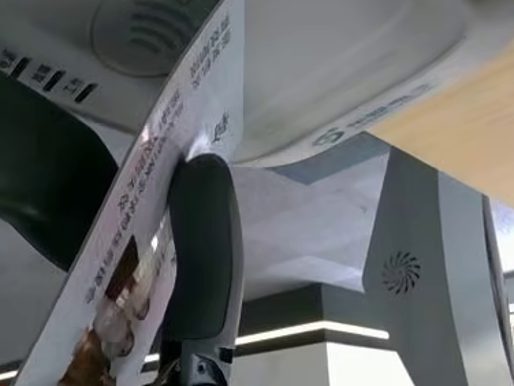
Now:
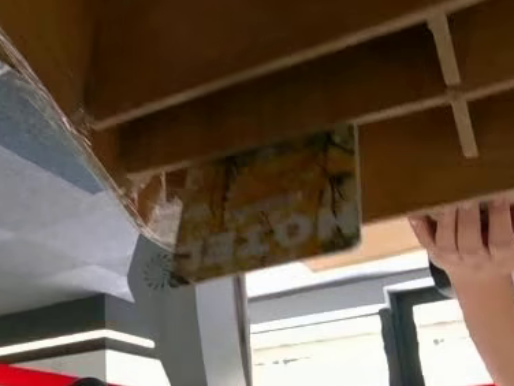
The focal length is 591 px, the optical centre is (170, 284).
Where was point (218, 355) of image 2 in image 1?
[482, 368]
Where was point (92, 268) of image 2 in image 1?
[306, 259]
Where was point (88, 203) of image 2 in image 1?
[303, 194]
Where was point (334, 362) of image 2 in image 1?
out of view
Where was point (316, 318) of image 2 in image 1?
out of view
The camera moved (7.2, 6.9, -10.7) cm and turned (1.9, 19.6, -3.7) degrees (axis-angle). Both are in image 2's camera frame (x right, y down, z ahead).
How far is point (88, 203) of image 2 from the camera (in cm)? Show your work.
Same point in image 1: (303, 194)
Lens distortion: small
Without the rotation = (303, 194) rotated by (-1.9, -19.6, 3.7) degrees = (103, 218)
Shift in x = 103 − 88 = 15 px
Pixels from centre = 103 − 170 = -67 px
Depth = (focal length × move right − pixels from centre × move ahead) ÷ shift = (591 × 7.2 − (-67) × (-10.7)) ÷ 15 = (4255.2 − 716.9) ÷ 15 = 3538.3 ÷ 15 = 235.9 cm
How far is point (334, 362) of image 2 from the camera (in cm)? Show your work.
Same point in image 1: out of view, so can't triangulate
Depth ≈ 432.0 cm
